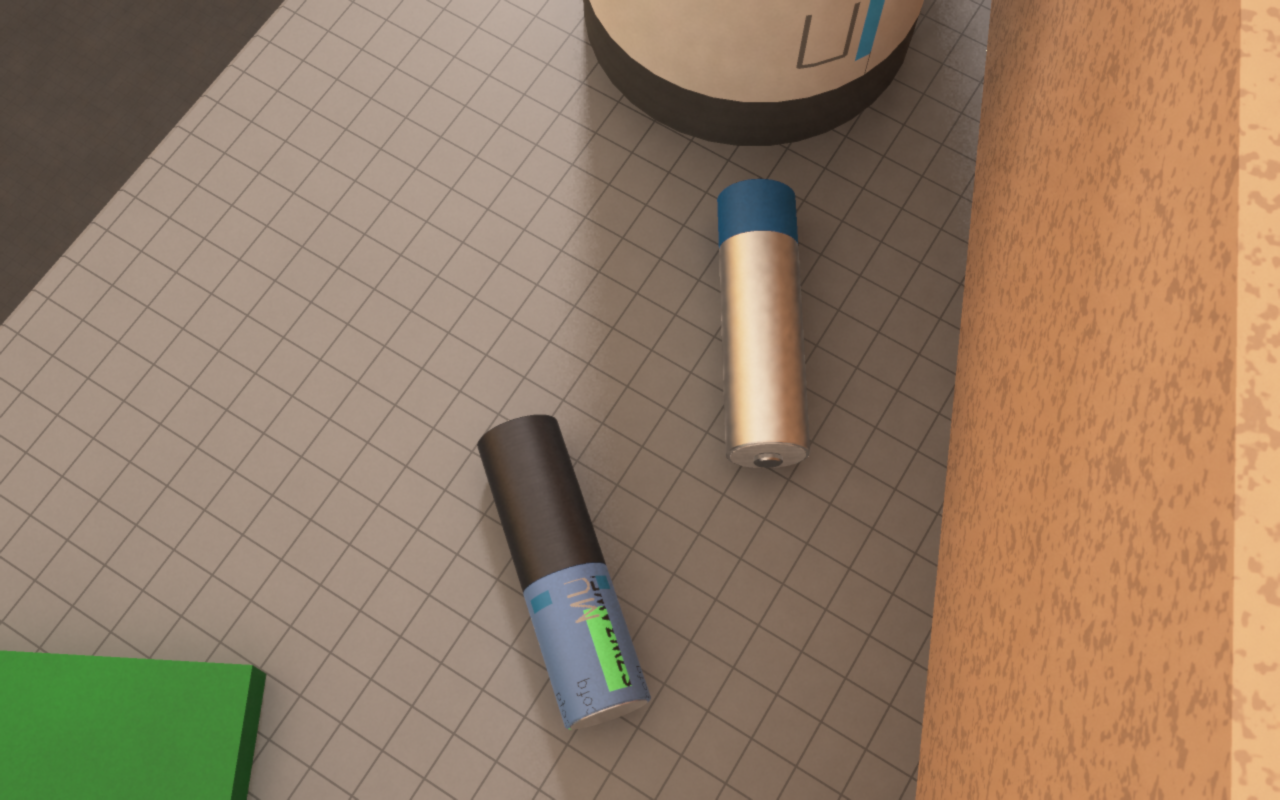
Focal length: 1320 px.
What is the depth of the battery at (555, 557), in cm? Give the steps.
Actual size ≈ 5.1 cm
Opposite edges: (510, 420), (610, 719)
Apparent size = √((610 - 510)² + (719 - 420)²) = 315 px
Depth = focal length · actual size / apparent size = 1320 · 5.1 / 315 = 21.4 cm
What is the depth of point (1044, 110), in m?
0.20
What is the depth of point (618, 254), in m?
0.24
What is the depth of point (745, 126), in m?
0.25
